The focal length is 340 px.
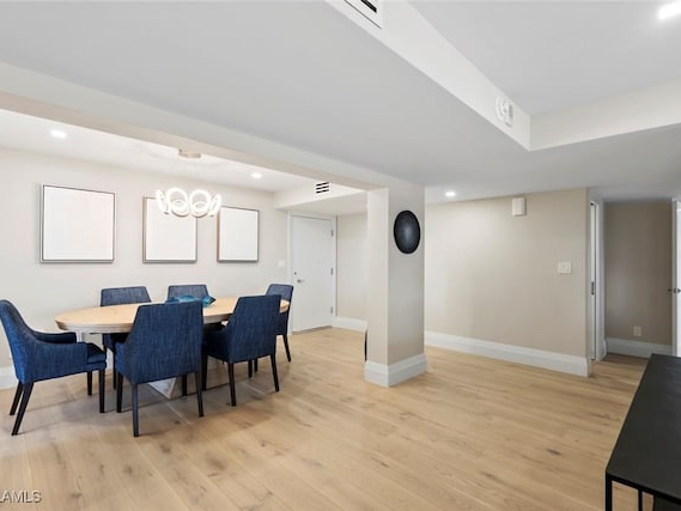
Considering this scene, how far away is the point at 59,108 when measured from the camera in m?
1.57

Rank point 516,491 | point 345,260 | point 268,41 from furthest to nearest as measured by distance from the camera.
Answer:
point 345,260 > point 516,491 > point 268,41

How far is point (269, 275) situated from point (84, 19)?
14.5 ft

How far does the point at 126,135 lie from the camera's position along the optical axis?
76.4 inches

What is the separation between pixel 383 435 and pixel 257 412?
1.03m

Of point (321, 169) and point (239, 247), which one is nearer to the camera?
point (321, 169)

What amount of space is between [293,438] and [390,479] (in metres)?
0.74

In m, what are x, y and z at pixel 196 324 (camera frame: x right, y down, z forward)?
(-1.10, 0.53, 2.63)

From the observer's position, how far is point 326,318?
20.2 feet

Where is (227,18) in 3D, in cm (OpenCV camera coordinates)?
(-37, -78, 113)

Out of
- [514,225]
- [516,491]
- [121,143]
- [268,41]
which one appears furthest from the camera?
[514,225]

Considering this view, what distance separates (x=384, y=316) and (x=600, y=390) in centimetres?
214

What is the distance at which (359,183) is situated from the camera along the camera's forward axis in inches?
125

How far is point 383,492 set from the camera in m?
1.80

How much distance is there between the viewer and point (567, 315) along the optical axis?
3.83 metres

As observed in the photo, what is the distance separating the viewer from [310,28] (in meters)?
1.16

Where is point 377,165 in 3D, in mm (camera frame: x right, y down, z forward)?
(324, -786, 3003)

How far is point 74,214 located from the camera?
3.60 m

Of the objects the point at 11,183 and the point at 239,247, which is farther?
the point at 239,247

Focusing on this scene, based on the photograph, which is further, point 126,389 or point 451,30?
point 126,389

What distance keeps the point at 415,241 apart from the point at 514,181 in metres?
1.13

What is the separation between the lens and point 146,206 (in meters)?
4.10

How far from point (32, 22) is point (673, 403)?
2614 millimetres
